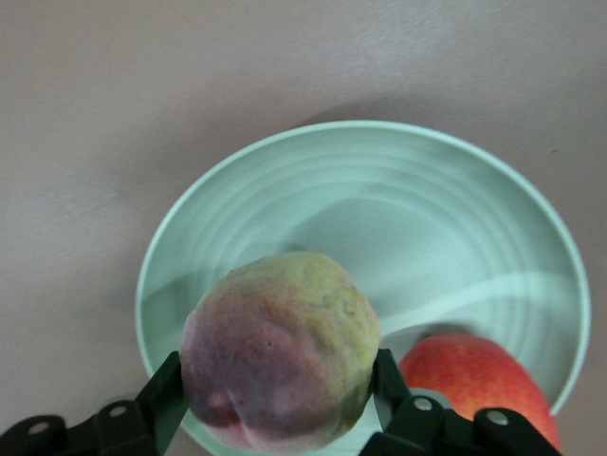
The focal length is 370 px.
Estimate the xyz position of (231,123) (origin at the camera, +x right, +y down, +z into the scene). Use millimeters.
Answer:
(-37, -53, 181)

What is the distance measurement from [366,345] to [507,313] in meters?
0.102

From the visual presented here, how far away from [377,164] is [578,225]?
0.109 meters

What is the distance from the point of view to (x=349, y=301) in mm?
140

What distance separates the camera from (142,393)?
0.120 metres

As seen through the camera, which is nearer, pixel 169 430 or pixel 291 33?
pixel 169 430

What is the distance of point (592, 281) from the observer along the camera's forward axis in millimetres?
194

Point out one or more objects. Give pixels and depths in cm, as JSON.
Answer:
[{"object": "peach", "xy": [280, 347], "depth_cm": 12.3}]

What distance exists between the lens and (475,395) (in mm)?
153

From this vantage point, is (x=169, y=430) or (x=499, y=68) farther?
(x=499, y=68)

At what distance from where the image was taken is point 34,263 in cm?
21.8

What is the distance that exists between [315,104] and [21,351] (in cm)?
24.9

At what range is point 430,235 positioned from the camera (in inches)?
7.36

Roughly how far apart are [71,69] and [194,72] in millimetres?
62

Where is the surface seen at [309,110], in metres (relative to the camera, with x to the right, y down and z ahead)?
(0.002, -0.057, 0.177)

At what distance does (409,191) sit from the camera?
0.179 m

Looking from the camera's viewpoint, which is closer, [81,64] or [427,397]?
[427,397]

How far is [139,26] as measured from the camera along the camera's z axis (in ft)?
0.558
